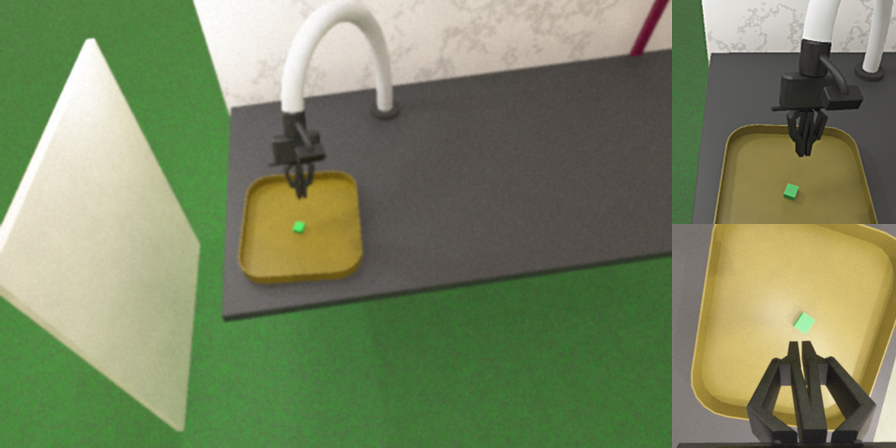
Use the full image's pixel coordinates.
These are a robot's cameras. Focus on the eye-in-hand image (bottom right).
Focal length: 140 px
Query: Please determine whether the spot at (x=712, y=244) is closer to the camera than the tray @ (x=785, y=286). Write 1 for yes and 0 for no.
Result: 1
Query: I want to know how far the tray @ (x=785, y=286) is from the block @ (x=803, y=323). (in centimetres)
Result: Approximately 6.5 centimetres
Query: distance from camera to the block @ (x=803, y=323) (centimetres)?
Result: Approximately 22.5 centimetres
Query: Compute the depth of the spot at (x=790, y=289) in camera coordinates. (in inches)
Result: Approximately 8.9 inches
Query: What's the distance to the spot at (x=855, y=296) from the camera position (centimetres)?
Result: Approximately 23.7 centimetres
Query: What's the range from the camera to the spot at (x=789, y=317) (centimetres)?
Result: Approximately 23.4 centimetres
